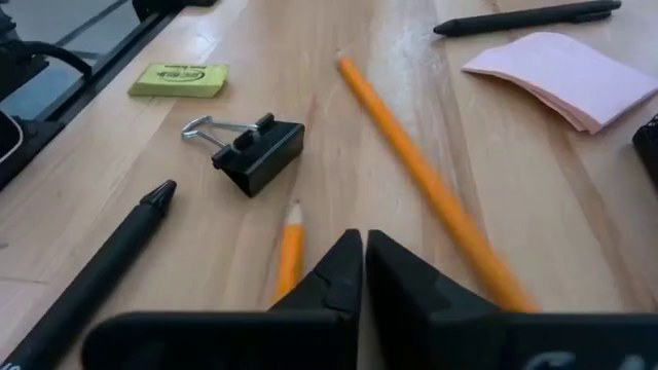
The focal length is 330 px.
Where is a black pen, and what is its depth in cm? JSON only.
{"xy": [93, 268], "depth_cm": 10.1}
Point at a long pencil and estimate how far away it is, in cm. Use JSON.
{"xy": [483, 272], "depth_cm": 10.5}
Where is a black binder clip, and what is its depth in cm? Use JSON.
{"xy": [252, 154], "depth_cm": 12.7}
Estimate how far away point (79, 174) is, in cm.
13.5
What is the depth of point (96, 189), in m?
0.130
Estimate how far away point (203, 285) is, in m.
0.104
